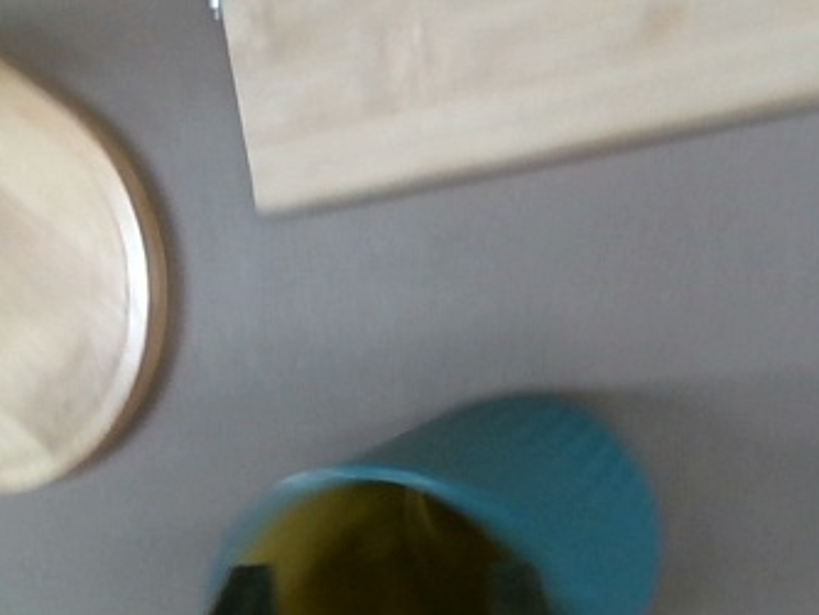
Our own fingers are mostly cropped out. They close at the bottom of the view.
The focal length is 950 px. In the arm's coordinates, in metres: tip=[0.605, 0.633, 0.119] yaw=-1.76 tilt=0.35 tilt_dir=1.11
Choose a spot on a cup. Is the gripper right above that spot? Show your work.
Cup: pixel (381, 545)
Spot straight below the gripper: (532, 465)
Error right in the picture ≈ -0.029 m
Error up in the picture ≈ -0.013 m
Picture right, in the arm's axes = (cos(yaw), sin(yaw)) = (cos(-1.76), sin(-1.76)) = (-0.188, -0.982)
Picture up, in the arm's axes = (-sin(yaw), cos(yaw)) = (0.982, -0.188)
Move = error right × picture right + error up × picture up = -0.029 × (-0.188, -0.982) + (-0.013) × (0.982, -0.188) = (-0.007, 0.031) m
Goal = tip + move = (0.605, 0.633) + (-0.007, 0.031) = (0.598, 0.664) m
Distance to move = √((-0.007)² + 0.031²) = 0.032 m
Lined up (within 0.02 m)? 0.032 ≥ 0.02, so no
